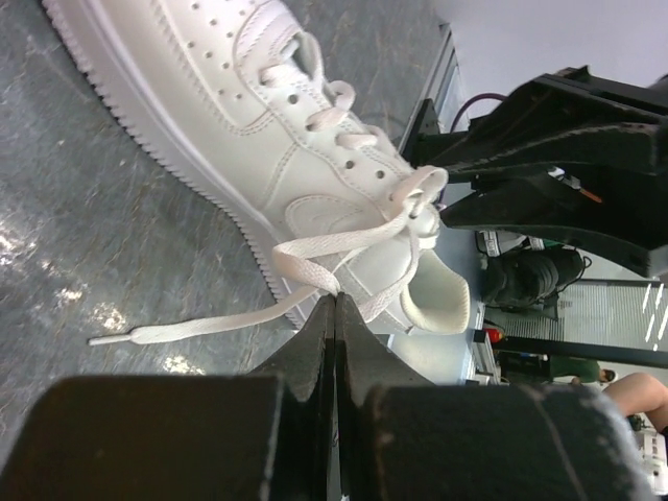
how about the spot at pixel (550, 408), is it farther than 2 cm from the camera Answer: yes
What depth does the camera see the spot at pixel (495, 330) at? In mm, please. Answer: ~4062 mm
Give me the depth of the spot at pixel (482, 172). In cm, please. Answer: ~23.2 cm
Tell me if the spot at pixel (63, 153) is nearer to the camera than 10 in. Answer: yes
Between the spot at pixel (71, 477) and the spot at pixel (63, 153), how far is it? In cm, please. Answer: ~17.0 cm
